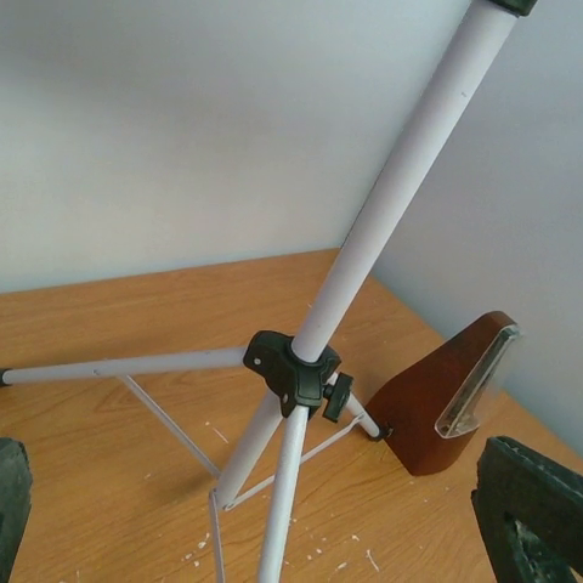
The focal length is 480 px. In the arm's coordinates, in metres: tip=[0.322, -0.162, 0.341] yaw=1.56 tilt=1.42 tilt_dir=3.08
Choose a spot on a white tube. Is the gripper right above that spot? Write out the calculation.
White tube: at (484, 30)
Spot straight below the gripper: below the picture
Offset right in the picture ≈ 0.067 m
Offset up in the picture ≈ 0.154 m
Picture right, in the arm's axes = (cos(yaw), sin(yaw)) = (cos(1.56), sin(1.56)) = (0.011, 1.000)
Picture up, in the arm's axes = (-sin(yaw), cos(yaw)) = (-1.000, 0.011)
Move = offset right × picture right + offset up × picture up = 0.067 × (0.011, 1.000) + 0.154 × (-1.000, 0.011) = (-0.153, 0.069) m
New position = tip + move = (0.322, -0.162) + (-0.153, 0.069) = (0.169, -0.093) m
Length of the move = √((-0.153)² + 0.069²) = 0.168 m
Lined up (within 0.02 m)? 0.168 ≥ 0.02, so no
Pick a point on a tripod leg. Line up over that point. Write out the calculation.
Tripod leg: at (227, 357)
Spot straight below the gripper: below the picture
Offset right in the picture ≈ 0.026 m
Offset up in the picture ≈ 0.179 m
Picture right, in the arm's axes = (cos(yaw), sin(yaw)) = (cos(1.56), sin(1.56)) = (0.011, 1.000)
Picture up, in the arm's axes = (-sin(yaw), cos(yaw)) = (-1.000, 0.011)
Move = offset right × picture right + offset up × picture up = 0.026 × (0.011, 1.000) + 0.179 × (-1.000, 0.011) = (-0.179, 0.028) m
New position = tip + move = (0.322, -0.162) + (-0.179, 0.028) = (0.143, -0.134) m
Length of the move = √((-0.179)² + 0.028²) = 0.181 m
Lined up before moving (within 0.02 m)? 0.181 ≥ 0.02, so no
